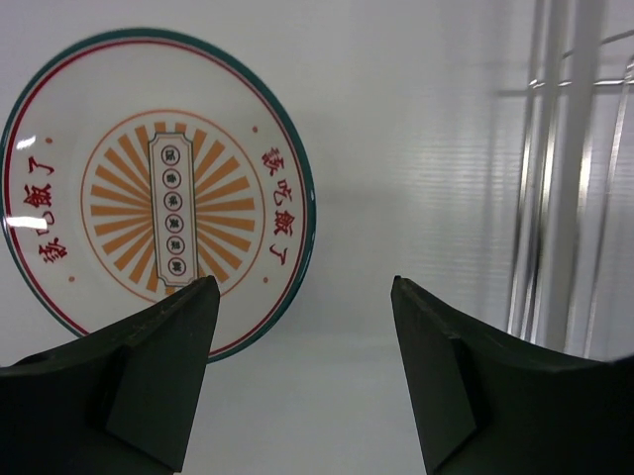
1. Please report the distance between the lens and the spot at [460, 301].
It's 23.2 cm away.
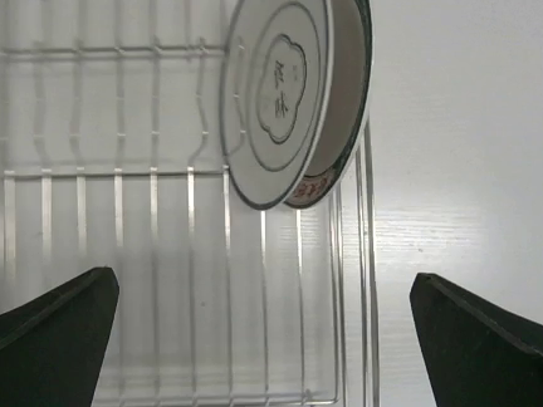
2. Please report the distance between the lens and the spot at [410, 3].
It's 45.8 cm away.
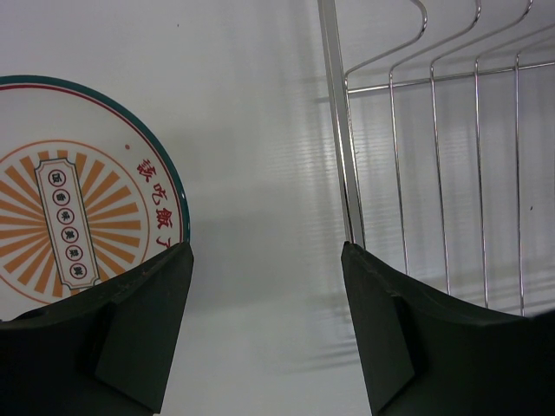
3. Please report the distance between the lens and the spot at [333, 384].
It's 28.2 cm away.
